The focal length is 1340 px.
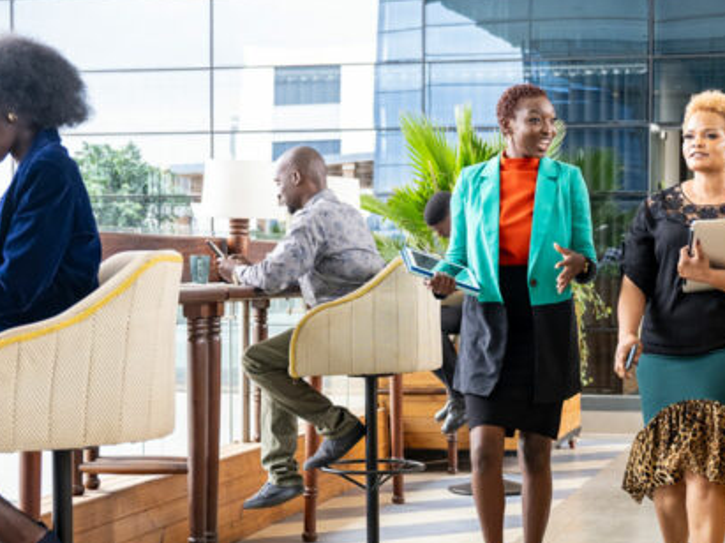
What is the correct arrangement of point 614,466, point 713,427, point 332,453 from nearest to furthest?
1. point 713,427
2. point 332,453
3. point 614,466

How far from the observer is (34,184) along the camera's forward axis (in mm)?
2718

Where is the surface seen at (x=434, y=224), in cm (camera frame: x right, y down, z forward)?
(34, -22, 627)

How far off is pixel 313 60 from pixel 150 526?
9038 mm

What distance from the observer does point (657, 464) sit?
3.59 m

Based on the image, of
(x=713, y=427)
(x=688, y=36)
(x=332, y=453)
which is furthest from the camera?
(x=688, y=36)

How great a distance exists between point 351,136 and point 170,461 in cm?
847

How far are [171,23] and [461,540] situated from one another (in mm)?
9636

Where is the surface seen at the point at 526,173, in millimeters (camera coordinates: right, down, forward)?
(464, -276, 3786)

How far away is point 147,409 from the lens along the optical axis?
2.80 m

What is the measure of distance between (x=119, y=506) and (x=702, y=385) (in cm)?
186

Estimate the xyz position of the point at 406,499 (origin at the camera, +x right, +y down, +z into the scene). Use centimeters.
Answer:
(20, 105, 613)

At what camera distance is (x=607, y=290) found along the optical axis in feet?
34.7

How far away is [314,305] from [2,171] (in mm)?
8600

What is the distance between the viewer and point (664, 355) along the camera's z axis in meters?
3.61

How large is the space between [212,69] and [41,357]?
439 inches

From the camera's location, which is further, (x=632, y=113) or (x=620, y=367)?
(x=632, y=113)

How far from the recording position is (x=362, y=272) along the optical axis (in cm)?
482

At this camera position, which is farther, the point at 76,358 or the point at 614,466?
the point at 614,466

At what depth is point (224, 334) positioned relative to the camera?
5507mm

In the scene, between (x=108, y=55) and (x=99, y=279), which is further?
(x=108, y=55)

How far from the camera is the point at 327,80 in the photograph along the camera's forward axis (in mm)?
12887

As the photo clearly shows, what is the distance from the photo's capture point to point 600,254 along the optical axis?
10.6m
